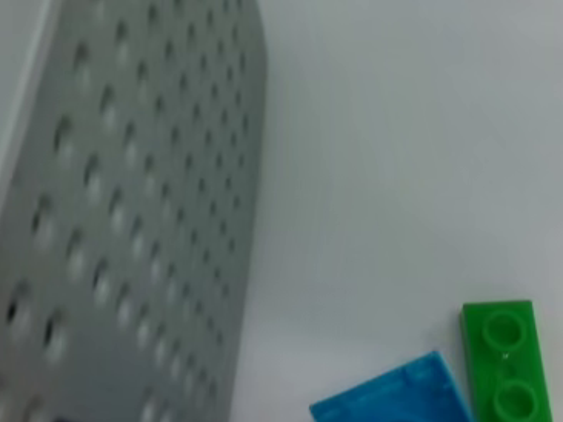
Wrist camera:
Comparing the spot at pixel (533,341) with the spot at pixel (545,39), the nearer to the camera is the spot at pixel (533,341).
Straight-line distance, the spot at pixel (451,123) to the spot at pixel (533,341): 6.0 cm.
Looking through the camera, the spot at pixel (131,419) is about 13.9 cm away.
The vector from the spot at pixel (93,164) to the spot at pixel (545,39) has a length of 16.7 cm.
From the viewpoint of this photo, the spot at pixel (119,351) is 13.1 cm away.
The spot at pixel (109,254) lies at roughly 12.4 cm from the camera.
The camera depth at the spot at pixel (451,123) is 24.3 cm.
The spot at pixel (93,164) sits 11.6 cm from the camera.
